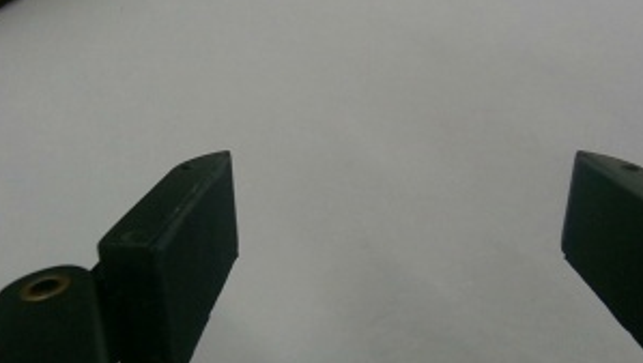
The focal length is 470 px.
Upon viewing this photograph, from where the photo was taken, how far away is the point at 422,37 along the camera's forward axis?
224 mm

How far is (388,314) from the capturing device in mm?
169

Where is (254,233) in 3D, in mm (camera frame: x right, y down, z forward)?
(-26, 21, 193)

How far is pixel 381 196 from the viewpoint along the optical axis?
0.190 meters

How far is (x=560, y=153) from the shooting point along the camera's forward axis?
0.602 feet

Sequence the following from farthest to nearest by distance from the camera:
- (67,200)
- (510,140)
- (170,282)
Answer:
(67,200)
(510,140)
(170,282)

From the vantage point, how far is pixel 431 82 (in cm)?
21.1

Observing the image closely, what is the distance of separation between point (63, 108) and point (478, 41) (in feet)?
0.687

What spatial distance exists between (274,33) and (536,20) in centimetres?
13.1

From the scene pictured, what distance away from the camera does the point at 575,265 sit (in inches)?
3.71

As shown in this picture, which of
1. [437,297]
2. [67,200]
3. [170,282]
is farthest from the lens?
[67,200]

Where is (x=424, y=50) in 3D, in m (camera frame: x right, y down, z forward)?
(0.050, -0.063, 0.220)

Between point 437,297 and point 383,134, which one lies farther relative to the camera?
point 383,134

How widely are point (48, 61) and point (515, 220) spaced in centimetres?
25.3

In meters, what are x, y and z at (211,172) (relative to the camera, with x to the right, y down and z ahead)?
(-0.021, -0.002, 0.090)

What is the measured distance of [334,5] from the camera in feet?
0.801

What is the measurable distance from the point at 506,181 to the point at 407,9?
0.107 m

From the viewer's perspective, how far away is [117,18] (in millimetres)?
270

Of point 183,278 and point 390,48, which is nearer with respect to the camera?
point 183,278

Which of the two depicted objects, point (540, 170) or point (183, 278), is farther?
point (540, 170)

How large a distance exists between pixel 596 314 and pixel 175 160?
7.11 inches

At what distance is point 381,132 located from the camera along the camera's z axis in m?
0.204

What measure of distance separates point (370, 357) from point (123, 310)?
0.113m
